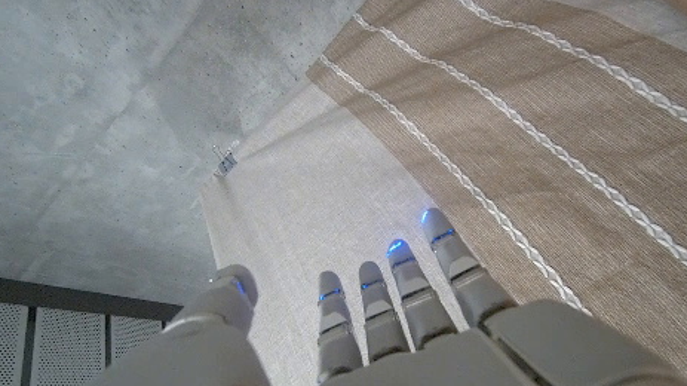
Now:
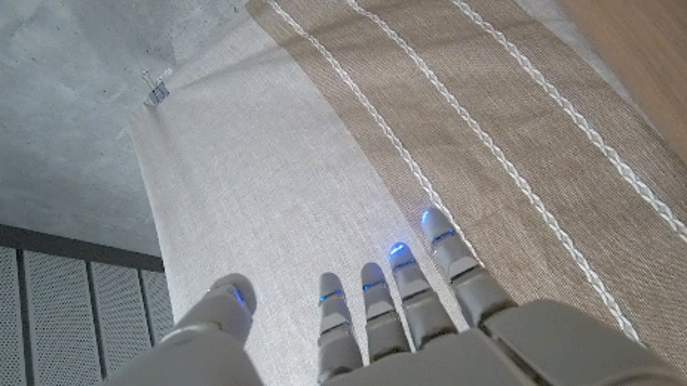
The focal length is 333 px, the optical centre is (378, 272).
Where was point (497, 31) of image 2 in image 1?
[595, 56]
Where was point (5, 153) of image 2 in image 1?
[99, 230]
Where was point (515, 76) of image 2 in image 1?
[626, 102]
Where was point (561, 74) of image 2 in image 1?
out of view
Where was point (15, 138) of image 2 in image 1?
[107, 216]
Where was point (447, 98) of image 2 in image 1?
[536, 138]
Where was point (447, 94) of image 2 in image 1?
[535, 133]
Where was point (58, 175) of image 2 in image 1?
[141, 245]
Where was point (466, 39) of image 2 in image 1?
[554, 69]
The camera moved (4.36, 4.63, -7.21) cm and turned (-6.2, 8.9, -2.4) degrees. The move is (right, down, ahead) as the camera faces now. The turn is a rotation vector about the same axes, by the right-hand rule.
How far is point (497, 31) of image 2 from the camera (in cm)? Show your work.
In image 1: (595, 56)
Lens distortion: small, but non-square pixels can throw off triangulation
Depth ≈ 53.3 cm
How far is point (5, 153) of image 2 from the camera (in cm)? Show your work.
In image 1: (99, 230)
Lens distortion: small, but non-square pixels can throw off triangulation
Depth ≈ 96.3 cm
